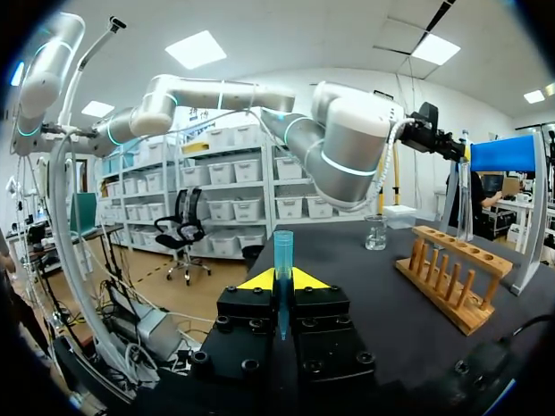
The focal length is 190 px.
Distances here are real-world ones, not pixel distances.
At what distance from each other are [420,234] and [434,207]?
2.804 m

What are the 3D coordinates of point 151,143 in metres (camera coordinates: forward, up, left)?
(2.630, 1.107, 2.225)

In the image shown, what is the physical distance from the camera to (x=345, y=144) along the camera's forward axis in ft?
0.884

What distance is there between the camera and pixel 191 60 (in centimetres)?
165.3

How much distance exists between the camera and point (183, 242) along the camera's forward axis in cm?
161.7

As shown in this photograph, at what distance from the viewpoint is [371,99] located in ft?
0.940

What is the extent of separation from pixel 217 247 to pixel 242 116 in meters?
1.788

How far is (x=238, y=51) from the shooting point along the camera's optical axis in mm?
1709

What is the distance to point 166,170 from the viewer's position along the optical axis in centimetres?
216.9

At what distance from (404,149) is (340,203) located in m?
2.551

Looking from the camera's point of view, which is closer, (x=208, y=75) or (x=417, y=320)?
(x=417, y=320)

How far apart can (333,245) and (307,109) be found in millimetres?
2273

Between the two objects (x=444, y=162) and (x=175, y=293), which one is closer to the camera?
(x=175, y=293)

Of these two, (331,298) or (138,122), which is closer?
(331,298)

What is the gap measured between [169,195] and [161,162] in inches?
18.37

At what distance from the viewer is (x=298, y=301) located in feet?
0.262

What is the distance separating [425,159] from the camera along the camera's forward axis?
2.072 metres

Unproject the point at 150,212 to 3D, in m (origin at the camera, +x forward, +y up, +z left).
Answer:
(2.286, -0.074, 1.838)

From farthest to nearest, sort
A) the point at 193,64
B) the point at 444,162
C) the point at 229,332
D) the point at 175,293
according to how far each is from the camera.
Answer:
the point at 444,162
the point at 193,64
the point at 175,293
the point at 229,332

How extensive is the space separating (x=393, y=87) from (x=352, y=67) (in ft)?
2.302

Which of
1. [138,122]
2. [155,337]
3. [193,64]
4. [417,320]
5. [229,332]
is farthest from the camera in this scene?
[193,64]

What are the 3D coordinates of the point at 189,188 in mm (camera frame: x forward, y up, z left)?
(1961, 210, 989)

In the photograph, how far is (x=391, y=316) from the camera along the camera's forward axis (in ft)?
0.635
